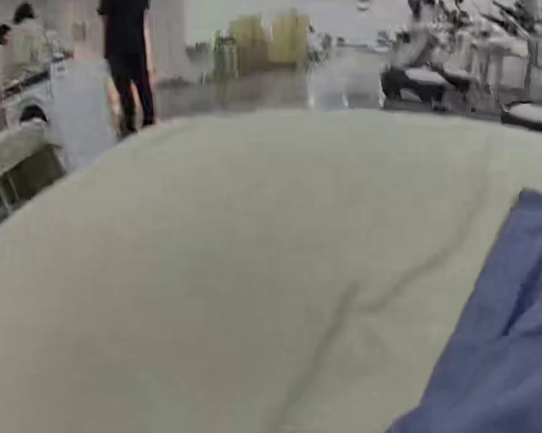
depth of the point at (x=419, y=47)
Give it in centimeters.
The camera is 327.5 cm from the point at (x=419, y=47).
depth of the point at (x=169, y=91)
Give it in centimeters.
The camera is 648.7 cm from the point at (x=169, y=91).
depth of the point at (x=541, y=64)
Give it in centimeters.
The camera is 195.1 cm from the point at (x=541, y=64).
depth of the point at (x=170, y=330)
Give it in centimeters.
The camera is 26.8 cm from the point at (x=170, y=330).
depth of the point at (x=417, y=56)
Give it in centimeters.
The camera is 334.6 cm from the point at (x=417, y=56).
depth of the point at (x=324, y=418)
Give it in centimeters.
The camera is 17.7 cm from the point at (x=324, y=418).
